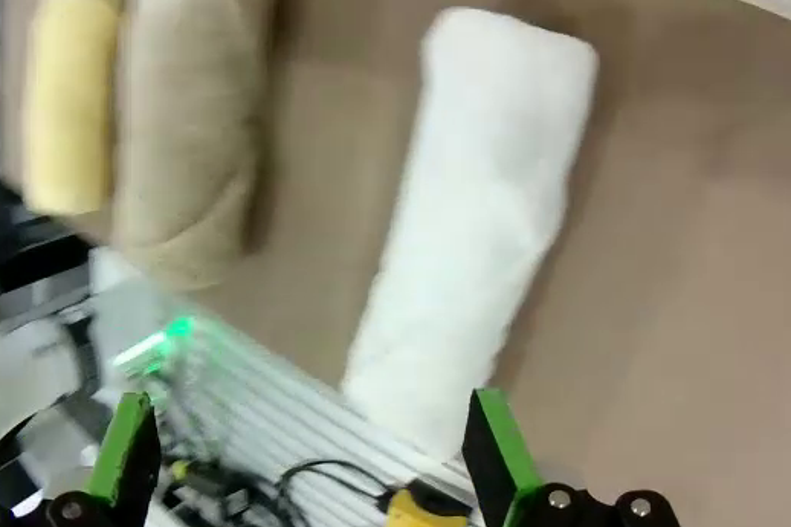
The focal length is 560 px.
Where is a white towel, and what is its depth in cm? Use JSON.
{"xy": [480, 211], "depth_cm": 22.8}
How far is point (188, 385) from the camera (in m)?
0.79
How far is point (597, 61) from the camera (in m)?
0.23
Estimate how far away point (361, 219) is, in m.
0.35
